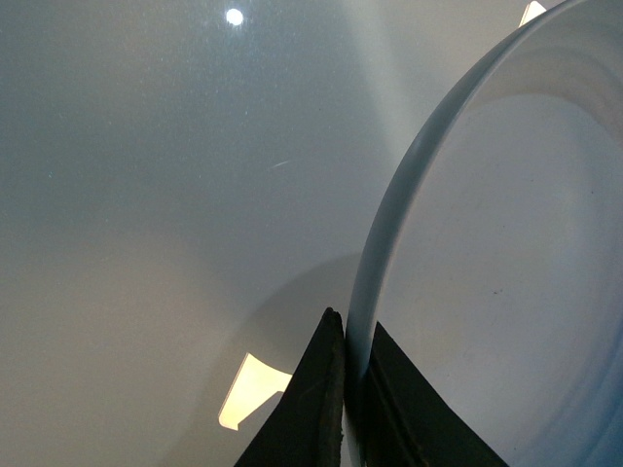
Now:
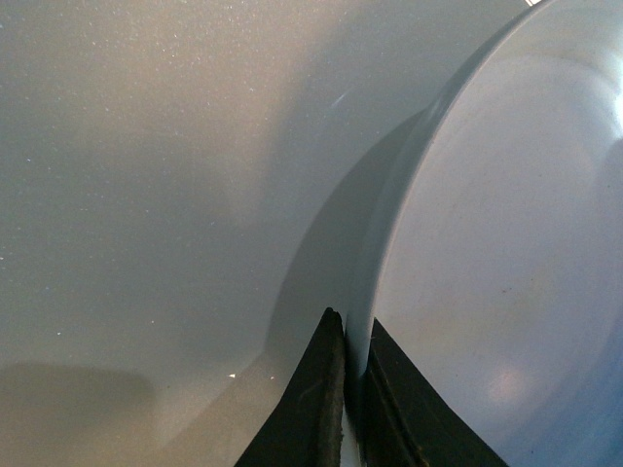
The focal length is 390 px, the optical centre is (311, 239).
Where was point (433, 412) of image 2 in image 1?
on the gripper
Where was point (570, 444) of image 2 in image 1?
out of view
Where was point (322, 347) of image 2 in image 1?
on the gripper
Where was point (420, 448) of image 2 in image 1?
on the gripper
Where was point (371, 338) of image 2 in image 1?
on the gripper
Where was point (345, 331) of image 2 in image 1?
on the gripper
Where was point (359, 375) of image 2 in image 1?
on the gripper
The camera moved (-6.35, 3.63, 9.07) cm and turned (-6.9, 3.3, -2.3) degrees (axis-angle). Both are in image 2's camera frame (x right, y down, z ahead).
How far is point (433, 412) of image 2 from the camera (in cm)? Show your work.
Match in image 1: it moves with the camera, so can't triangulate
Depth by eye: about 6.7 cm
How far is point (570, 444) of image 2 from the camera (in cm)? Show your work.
Match in image 1: out of view, so can't triangulate
Depth by eye: about 15.9 cm
